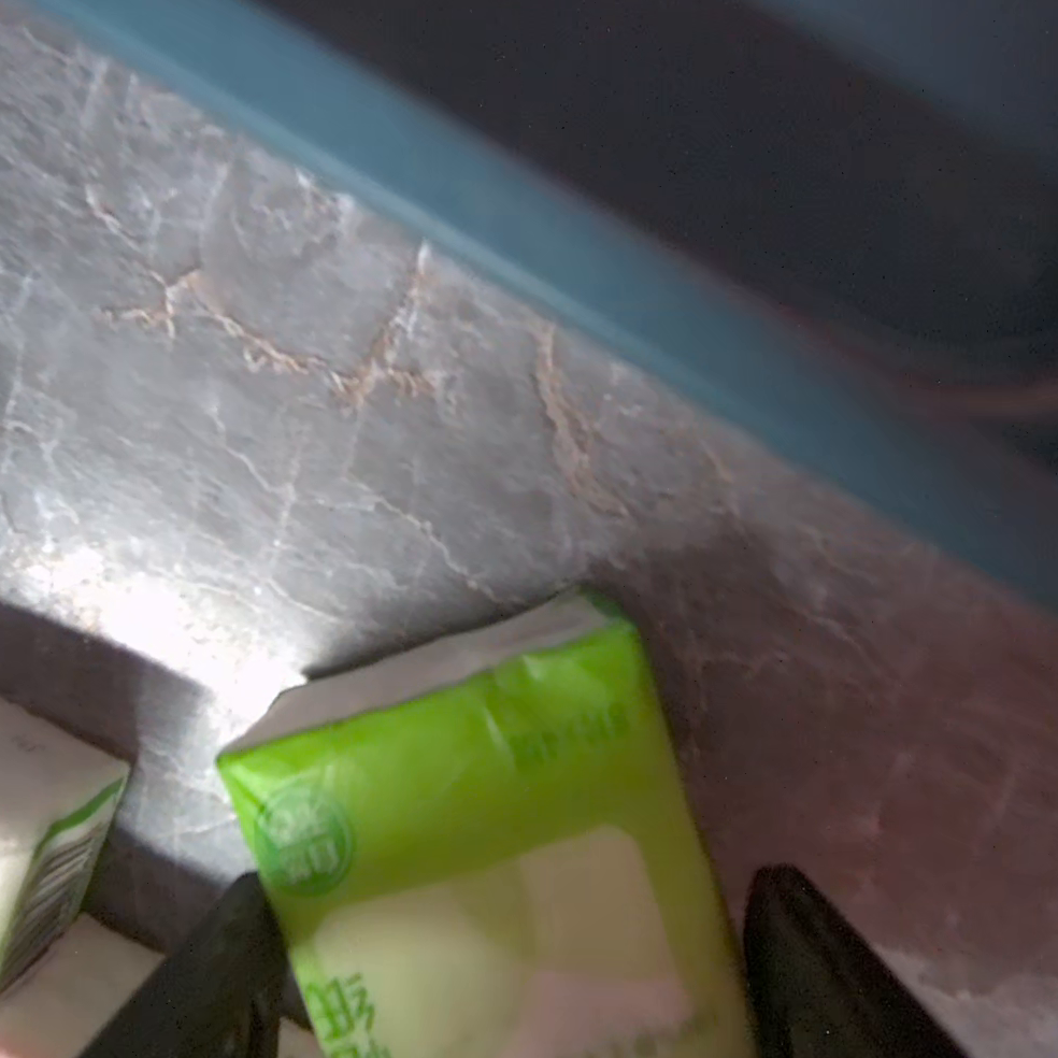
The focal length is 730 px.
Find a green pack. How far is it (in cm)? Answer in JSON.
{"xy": [470, 878], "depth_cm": 8.3}
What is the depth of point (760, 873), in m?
0.093
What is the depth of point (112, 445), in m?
0.111
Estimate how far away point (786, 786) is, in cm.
10.8
